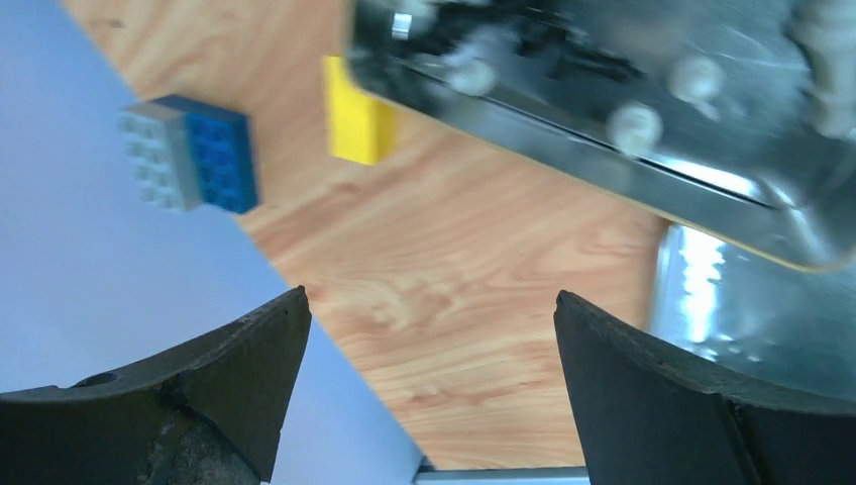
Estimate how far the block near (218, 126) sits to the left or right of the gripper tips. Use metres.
left: 0.129
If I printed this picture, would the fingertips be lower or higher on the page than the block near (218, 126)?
lower
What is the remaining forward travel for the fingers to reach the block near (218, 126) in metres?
0.138
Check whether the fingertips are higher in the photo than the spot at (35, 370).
yes
